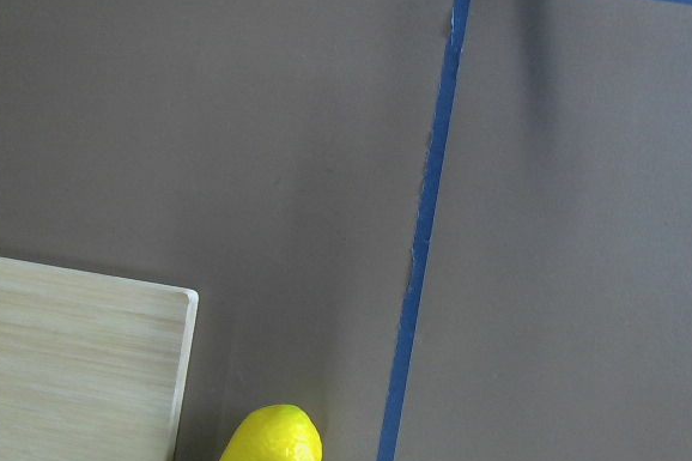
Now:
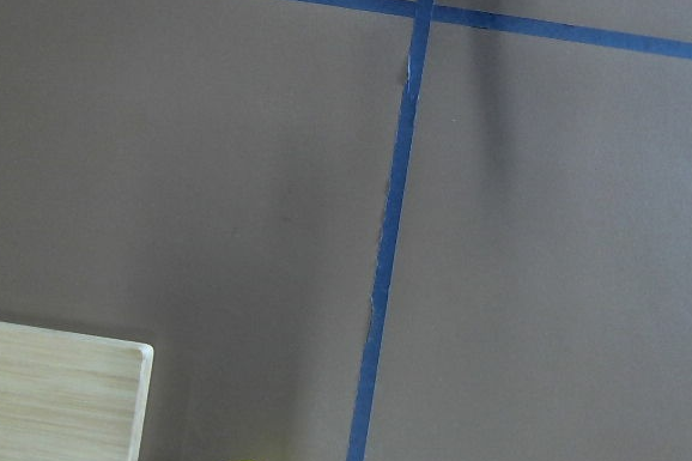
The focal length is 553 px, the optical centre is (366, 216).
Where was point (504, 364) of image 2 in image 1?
[544, 317]
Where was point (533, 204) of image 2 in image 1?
[576, 157]
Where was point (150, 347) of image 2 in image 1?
[195, 292]
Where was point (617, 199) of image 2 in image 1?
[662, 153]
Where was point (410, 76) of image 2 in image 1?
[453, 28]
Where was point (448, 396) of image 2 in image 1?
[487, 348]
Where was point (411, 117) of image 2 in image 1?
[454, 70]
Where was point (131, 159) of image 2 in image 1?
[178, 110]
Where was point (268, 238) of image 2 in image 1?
[311, 188]
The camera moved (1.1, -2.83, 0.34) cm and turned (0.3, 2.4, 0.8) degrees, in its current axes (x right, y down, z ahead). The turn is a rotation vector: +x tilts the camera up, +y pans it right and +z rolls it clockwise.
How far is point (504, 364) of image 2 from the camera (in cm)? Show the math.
In image 1: (544, 317)
Lens distortion: small
Without the rotation = (544, 317) rotated by (-0.3, -2.4, -0.8) degrees = (520, 316)
Shift in y = 316 − 364 = -48 px
Pixels from centre = 316 − 216 = 100 px
Depth = (focal length × move down − pixels from centre × move ahead) ÷ shift = (553 × (-2.83) − 100 × 0.34) ÷ (-48) = (-1564.99 − 34) ÷ (-48) = -1598.99 ÷ (-48) = 33.3 cm
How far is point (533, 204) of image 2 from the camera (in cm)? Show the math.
In image 1: (576, 157)
Lens distortion: small
Without the rotation = (576, 157) rotated by (-0.3, -2.4, -0.8) degrees = (549, 158)
Shift in y = 158 − 204 = -46 px
Pixels from centre = 158 − 216 = -58 px
Depth = (focal length × move down − pixels from centre × move ahead) ÷ shift = (553 × (-2.83) − (-58) × 0.34) ÷ (-46) = (-1564.99 − (-19.72)) ÷ (-46) = -1545.27 ÷ (-46) = 33.6 cm
